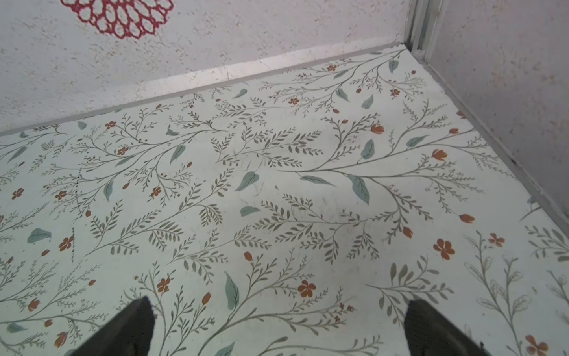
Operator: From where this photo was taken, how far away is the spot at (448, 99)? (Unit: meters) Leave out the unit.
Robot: 0.344
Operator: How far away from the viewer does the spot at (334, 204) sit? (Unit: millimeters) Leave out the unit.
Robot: 283
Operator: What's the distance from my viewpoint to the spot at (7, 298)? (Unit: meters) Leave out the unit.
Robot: 0.276
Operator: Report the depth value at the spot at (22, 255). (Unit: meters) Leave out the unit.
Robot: 0.304
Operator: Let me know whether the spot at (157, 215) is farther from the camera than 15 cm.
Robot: yes
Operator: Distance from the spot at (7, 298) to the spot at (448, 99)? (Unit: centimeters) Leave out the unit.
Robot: 55.1
